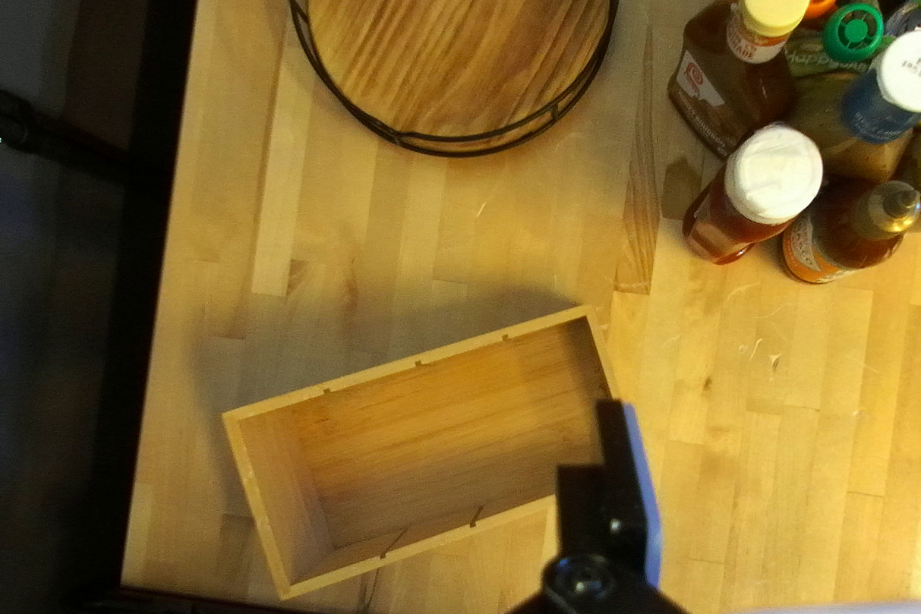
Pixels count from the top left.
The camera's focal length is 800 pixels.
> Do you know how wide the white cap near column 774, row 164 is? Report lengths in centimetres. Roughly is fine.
6 cm
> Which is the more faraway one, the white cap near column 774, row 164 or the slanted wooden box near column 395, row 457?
The slanted wooden box
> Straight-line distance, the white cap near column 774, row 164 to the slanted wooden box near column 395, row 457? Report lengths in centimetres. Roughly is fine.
34 cm
